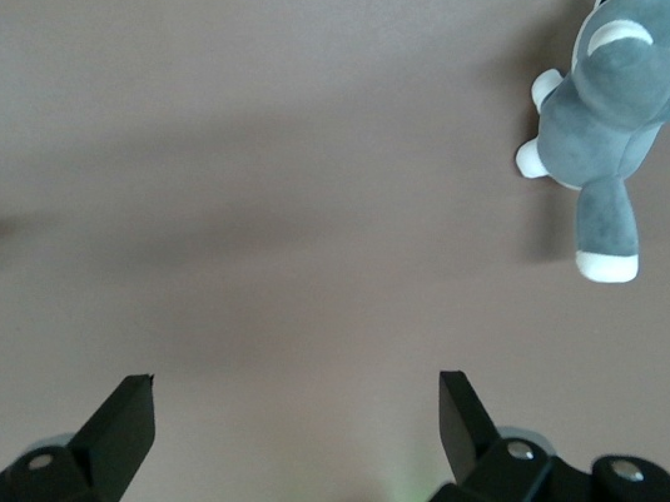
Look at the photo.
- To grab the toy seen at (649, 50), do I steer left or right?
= right
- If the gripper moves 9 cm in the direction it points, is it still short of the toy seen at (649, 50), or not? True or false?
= true
